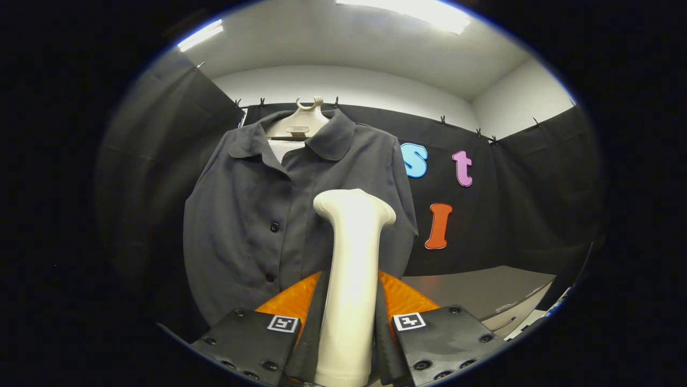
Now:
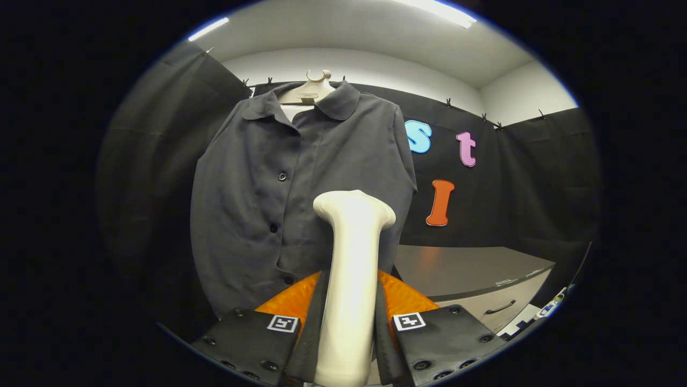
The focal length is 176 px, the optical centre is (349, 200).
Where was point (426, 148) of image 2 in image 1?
[422, 172]
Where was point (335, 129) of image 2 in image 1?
[329, 171]
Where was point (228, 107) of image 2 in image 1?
[218, 133]
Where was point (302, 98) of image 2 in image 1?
[292, 132]
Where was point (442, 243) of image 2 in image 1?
[442, 265]
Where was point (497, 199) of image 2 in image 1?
[495, 215]
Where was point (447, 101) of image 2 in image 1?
[442, 119]
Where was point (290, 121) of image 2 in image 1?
[279, 162]
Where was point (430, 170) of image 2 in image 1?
[428, 194]
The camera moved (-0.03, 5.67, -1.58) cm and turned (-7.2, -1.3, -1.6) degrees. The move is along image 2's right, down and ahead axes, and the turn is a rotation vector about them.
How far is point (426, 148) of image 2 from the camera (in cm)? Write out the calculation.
In image 1: (422, 172)
Lens distortion: too large to triangulate
Estimated depth: about 105.1 cm
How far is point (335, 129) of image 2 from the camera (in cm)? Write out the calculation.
In image 1: (329, 171)
Lens distortion: too large to triangulate
Estimated depth: about 29.8 cm
